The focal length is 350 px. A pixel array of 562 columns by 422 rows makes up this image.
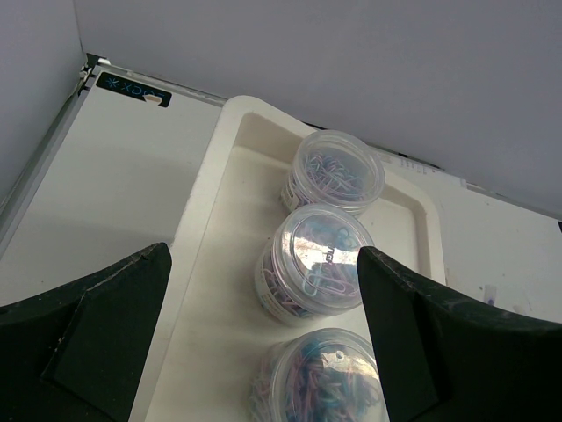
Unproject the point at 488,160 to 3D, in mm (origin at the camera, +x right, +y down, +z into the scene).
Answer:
(439, -110, 700)

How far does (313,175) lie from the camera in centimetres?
21.1

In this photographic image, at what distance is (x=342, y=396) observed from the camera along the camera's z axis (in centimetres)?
15.0

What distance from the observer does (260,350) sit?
0.20m

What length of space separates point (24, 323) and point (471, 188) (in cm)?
82.9

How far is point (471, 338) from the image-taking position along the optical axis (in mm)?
63

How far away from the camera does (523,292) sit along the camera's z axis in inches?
25.07

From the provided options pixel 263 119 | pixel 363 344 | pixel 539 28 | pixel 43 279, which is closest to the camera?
pixel 363 344

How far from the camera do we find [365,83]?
0.58 m

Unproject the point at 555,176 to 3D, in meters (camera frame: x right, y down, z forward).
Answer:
(0.593, -0.080, 0.720)

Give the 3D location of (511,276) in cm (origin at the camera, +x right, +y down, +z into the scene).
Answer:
(44.7, 11.7, 64.4)

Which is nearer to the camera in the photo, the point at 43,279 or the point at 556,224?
the point at 43,279

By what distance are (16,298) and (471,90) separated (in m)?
0.70

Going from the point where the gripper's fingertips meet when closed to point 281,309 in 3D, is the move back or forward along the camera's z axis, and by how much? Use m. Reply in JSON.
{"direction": "forward", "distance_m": 0.038}

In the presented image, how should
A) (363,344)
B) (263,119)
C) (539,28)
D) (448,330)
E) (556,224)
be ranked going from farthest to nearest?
(556,224) → (539,28) → (263,119) → (363,344) → (448,330)

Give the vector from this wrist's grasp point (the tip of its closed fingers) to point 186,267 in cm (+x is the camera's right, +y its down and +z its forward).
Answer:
(-3.9, 1.0, 2.5)

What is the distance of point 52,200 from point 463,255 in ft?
2.17

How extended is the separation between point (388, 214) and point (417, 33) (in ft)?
1.17

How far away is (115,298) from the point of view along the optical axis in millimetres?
102

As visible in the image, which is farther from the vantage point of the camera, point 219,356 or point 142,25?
point 142,25

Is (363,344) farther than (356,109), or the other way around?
(356,109)

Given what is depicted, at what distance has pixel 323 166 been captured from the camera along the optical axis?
0.22 meters

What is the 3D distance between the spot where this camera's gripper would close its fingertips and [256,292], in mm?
63

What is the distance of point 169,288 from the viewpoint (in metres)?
0.17

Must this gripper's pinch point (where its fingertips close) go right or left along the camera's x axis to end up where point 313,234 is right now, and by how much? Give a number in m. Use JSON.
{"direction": "right", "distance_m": 0.026}

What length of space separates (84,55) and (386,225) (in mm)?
561

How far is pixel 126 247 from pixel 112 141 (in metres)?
0.16
